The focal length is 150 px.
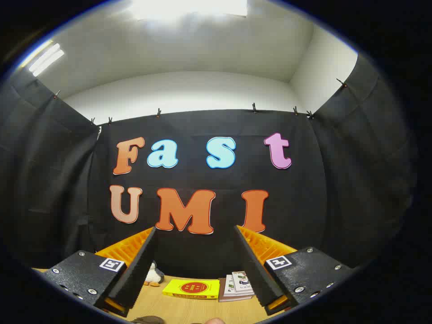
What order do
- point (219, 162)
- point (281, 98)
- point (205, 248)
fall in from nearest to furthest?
1. point (205, 248)
2. point (219, 162)
3. point (281, 98)

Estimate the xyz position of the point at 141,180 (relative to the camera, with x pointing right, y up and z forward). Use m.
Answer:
(-0.525, -0.143, 0.946)

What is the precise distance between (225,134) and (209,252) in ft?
3.00

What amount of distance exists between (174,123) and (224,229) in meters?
0.97

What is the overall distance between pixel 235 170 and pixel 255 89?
150.2 centimetres

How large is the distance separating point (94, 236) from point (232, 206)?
116.2 cm

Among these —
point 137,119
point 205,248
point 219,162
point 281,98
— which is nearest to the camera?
point 205,248

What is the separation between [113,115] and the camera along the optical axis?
1493mm

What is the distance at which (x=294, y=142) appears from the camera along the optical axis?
0.99 m

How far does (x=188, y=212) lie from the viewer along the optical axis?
32.89 inches

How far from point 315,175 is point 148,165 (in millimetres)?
1201

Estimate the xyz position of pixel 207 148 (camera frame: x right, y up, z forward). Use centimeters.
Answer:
(-5.9, 10.9, 101.1)

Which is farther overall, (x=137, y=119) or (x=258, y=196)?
(x=137, y=119)

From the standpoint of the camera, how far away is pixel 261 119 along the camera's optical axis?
109.8cm

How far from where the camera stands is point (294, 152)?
95.9 centimetres

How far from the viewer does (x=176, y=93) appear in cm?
163.2

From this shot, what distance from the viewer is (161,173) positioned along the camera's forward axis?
955mm

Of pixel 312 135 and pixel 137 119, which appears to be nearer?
pixel 312 135

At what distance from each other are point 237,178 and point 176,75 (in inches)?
77.84

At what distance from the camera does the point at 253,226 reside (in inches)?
31.09

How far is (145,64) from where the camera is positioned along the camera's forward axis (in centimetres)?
167.4

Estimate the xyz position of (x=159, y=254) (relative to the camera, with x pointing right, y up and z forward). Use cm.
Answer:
(-34.2, -68.9, 72.5)

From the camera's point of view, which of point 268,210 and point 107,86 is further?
point 107,86
